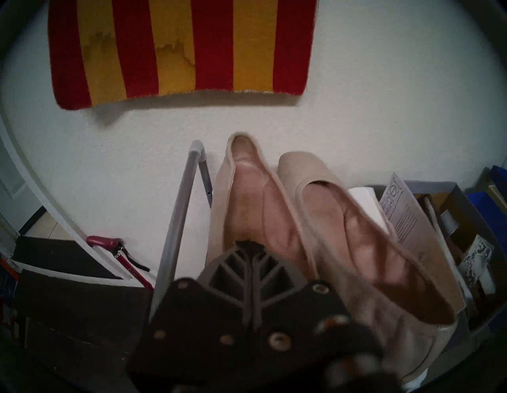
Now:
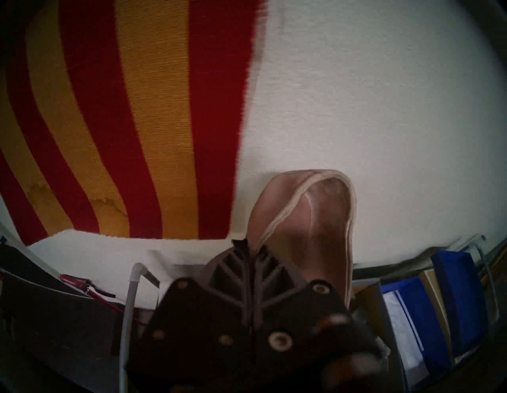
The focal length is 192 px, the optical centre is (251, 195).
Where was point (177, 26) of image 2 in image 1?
out of view
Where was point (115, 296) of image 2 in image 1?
[149, 270]
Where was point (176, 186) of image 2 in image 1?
[256, 13]
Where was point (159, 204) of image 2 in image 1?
[233, 44]
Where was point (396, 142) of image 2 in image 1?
out of view
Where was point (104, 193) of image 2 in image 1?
[176, 33]
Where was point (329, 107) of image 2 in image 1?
out of view
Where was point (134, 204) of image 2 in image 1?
[205, 48]
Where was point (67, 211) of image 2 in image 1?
[124, 70]
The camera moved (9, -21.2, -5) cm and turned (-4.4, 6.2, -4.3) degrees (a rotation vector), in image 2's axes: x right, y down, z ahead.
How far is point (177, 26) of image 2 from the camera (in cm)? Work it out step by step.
Match in image 1: out of view, so can't triangulate
Estimated depth ≈ 10.6 cm
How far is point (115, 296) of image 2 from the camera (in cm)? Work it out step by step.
Match in image 1: (149, 270)
Lens distortion: too large to triangulate
Estimated depth ≈ 66.7 cm
